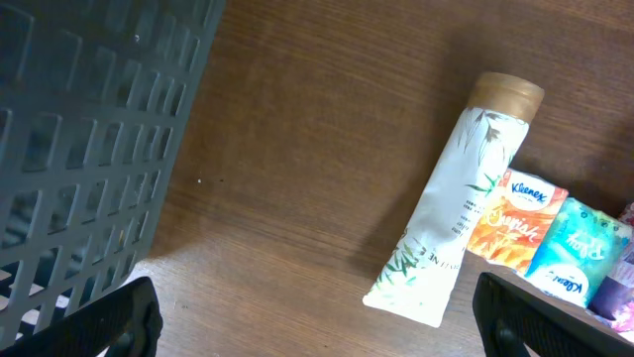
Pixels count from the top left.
**left shift needed to align gripper with the packet at (x=527, y=201)?**
Nope.

**What forward advance puts the fingertips level with the packet at (x=527, y=201)? Tell me briefly.**
Looks like 15.1 cm.

